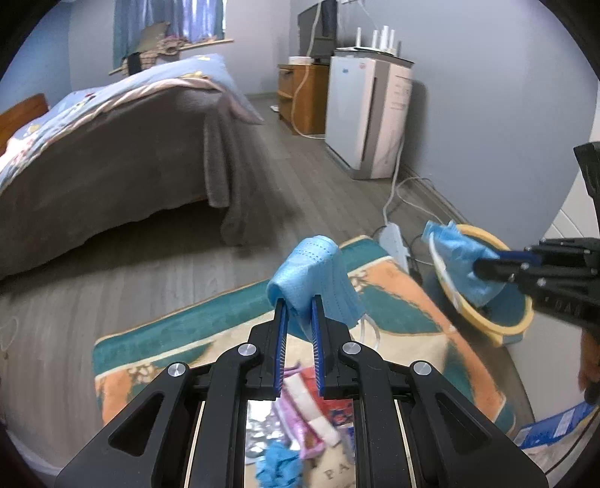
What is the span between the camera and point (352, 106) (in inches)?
33.20

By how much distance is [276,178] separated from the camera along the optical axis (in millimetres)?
997

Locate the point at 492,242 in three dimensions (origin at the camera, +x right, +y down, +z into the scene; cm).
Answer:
(42.8, -1.3, 38.4)

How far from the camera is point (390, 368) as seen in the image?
0.067m

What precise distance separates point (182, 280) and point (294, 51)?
292.8 centimetres

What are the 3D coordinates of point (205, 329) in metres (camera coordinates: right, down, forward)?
(-0.124, 0.106, 0.270)

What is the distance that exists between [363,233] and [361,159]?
0.393 m

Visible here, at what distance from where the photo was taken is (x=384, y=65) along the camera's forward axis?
63.9 centimetres

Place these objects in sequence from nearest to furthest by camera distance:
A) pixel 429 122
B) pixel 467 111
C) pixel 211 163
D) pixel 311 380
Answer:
pixel 311 380, pixel 211 163, pixel 467 111, pixel 429 122

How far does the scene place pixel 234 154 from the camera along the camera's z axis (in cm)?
56.1

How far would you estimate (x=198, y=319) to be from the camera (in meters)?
0.278

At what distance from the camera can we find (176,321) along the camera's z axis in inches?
10.69

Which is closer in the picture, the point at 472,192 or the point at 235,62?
the point at 472,192

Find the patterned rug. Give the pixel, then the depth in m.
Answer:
(180, 338), 0.256 m

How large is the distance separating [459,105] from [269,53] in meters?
2.627

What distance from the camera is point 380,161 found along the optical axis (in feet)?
3.203

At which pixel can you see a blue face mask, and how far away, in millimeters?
[315, 278], 117 millimeters

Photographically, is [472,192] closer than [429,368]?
No

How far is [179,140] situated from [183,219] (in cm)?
37.2
